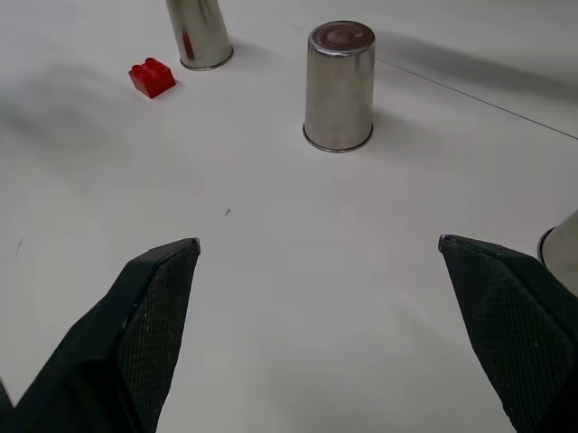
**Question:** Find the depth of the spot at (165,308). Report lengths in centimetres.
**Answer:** approx. 7.5 cm

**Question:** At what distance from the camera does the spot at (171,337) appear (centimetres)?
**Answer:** approx. 7.8 cm

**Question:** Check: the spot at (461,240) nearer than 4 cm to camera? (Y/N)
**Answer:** N

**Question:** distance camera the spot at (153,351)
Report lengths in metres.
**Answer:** approx. 0.068 m

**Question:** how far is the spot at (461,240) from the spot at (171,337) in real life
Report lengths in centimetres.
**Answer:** approx. 7.8 cm

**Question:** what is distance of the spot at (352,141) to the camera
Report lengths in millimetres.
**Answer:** approx. 285 mm

